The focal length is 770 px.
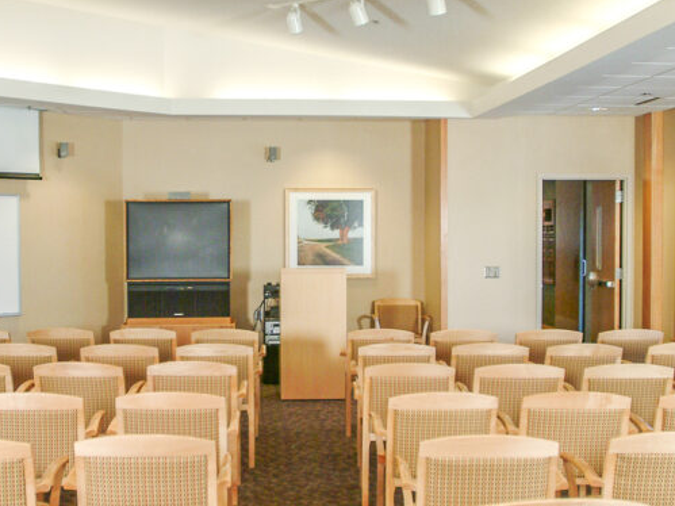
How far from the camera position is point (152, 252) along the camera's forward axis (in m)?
10.1

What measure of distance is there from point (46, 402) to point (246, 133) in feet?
24.3

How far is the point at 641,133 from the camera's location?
1012 centimetres

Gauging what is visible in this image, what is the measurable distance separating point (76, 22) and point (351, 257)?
4715 mm

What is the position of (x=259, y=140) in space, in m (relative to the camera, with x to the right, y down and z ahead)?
(-1.10, -1.58, 10.86)

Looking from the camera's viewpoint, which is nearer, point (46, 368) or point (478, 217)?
point (46, 368)

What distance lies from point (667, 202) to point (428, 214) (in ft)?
10.0

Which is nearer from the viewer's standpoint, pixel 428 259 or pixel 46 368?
pixel 46 368

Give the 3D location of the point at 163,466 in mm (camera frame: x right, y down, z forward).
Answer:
(-695, 848, 3024)

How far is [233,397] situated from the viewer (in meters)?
5.04

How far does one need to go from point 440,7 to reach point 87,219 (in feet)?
19.2

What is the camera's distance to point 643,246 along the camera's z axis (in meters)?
10.2

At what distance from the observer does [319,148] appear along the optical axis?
35.9ft

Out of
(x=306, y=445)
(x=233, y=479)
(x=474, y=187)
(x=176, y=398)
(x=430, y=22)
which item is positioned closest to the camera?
(x=176, y=398)

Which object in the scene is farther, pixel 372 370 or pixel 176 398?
pixel 372 370

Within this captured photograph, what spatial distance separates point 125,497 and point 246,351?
10.0 ft

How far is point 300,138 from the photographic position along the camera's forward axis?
10.9 meters

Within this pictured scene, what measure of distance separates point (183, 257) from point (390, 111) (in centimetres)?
330

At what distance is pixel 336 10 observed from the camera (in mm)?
8232

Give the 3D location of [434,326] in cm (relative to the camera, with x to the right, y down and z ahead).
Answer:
(130, 99, 1036)

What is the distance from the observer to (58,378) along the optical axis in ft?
16.4

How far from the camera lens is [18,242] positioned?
9.55 metres

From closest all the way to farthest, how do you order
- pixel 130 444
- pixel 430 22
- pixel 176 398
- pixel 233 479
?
1. pixel 130 444
2. pixel 176 398
3. pixel 233 479
4. pixel 430 22
